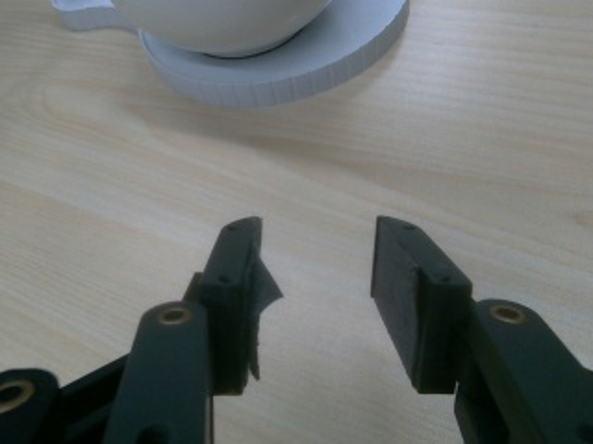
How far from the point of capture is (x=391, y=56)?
222 millimetres

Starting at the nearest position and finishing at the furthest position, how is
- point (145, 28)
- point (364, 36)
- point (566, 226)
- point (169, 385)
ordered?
point (169, 385)
point (566, 226)
point (145, 28)
point (364, 36)

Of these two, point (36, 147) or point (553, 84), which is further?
point (36, 147)

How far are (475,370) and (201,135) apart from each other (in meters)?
0.179

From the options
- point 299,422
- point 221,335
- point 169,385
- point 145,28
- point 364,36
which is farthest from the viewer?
point 364,36

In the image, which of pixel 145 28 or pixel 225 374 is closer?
pixel 225 374

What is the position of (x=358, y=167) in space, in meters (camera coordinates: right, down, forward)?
(0.028, -0.025, 0.187)

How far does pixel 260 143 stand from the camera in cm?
20.4

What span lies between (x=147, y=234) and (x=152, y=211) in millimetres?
12

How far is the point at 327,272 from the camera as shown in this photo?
0.163m

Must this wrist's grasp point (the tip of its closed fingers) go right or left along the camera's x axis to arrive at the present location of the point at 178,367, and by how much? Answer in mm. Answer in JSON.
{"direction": "left", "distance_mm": 21}

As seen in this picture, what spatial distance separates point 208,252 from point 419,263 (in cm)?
11.5

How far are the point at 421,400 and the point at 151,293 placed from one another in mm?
113

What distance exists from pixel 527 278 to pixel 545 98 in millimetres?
94

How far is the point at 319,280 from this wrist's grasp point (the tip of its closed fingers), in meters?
0.052

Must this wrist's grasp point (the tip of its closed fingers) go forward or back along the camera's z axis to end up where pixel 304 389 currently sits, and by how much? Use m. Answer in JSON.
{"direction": "forward", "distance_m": 0.029}

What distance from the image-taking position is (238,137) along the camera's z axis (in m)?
0.208

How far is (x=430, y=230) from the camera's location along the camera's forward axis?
0.166 m

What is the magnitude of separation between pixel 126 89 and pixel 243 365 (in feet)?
0.723

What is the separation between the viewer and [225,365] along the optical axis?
0.075 m

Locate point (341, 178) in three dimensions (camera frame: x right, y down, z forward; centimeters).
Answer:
(2.1, -2.0, 18.5)

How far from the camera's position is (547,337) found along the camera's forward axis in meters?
0.065

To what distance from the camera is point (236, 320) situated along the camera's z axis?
0.073 metres

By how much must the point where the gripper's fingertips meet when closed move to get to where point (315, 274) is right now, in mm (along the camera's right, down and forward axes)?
(3, 15, 51)

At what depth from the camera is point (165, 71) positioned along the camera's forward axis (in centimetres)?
22.6

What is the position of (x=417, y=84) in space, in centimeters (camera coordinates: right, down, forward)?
(6.2, -7.1, 20.9)

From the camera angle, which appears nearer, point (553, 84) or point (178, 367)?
point (178, 367)
